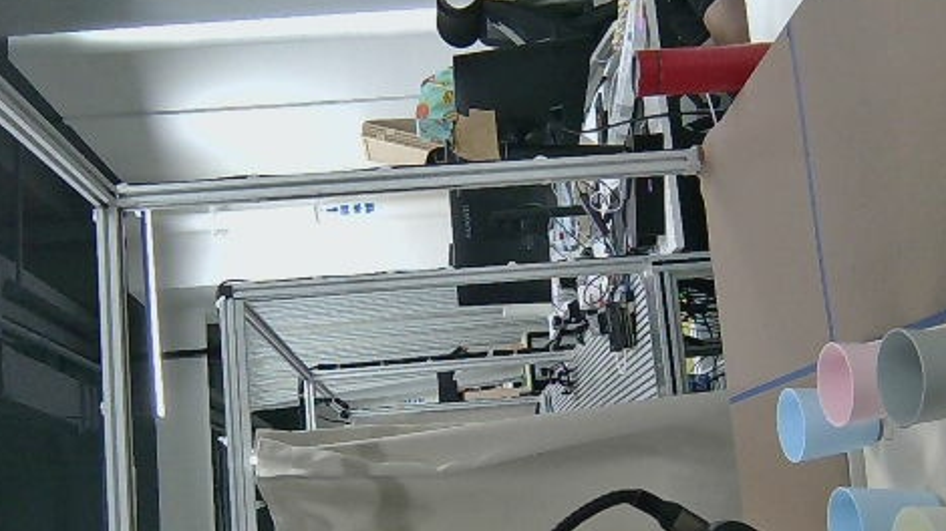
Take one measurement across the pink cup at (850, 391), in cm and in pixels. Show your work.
Actual size ≈ 6.9 cm
Endpoints: (846, 343), (853, 421)
Size in the image = √((853 − 846)² + (421 − 343)²) = 78 px
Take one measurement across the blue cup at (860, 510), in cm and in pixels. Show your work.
Actual size ≈ 8.0 cm
Endpoints: (827, 523), (914, 490)
Size in the image = √((914 − 827)² + (523 − 490)²) = 93 px
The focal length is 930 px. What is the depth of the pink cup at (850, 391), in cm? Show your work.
Distance from the camera = focal length × actual size / size in the image = 930 × 6.9 / 78 = 82.3 cm
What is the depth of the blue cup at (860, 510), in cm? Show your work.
Distance from the camera = focal length × actual size / size in the image = 930 × 8.0 / 93 = 80.0 cm
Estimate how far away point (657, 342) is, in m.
2.07
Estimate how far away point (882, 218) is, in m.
0.90
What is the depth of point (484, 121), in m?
2.24
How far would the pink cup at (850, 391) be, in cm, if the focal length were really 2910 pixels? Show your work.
Distance from the camera = focal length × actual size / size in the image = 2910 × 6.9 / 78 = 257.4 cm
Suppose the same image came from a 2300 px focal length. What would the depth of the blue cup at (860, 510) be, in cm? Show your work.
Distance from the camera = focal length × actual size / size in the image = 2300 × 8.0 / 93 = 197.8 cm
